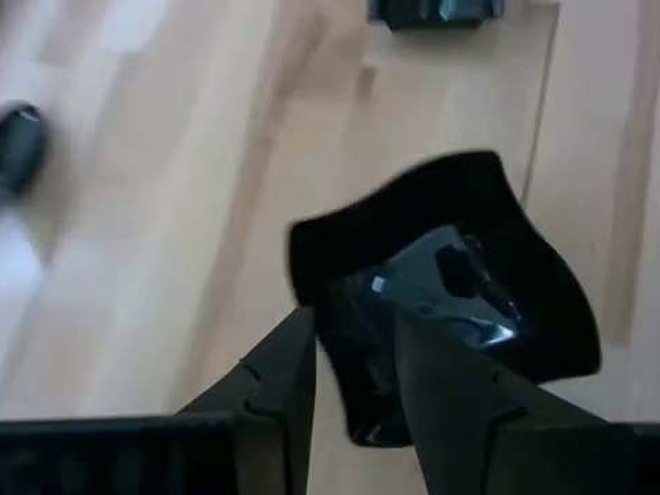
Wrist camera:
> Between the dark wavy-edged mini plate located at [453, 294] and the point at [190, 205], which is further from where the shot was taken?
The point at [190, 205]
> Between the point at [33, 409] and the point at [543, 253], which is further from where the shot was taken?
The point at [33, 409]
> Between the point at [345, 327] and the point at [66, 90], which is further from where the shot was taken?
The point at [66, 90]
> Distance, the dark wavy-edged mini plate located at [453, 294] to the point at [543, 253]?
3.3 cm
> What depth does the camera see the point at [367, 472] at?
17.2 cm
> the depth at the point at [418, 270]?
15.8 cm
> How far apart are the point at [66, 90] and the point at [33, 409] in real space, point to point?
18.4 cm
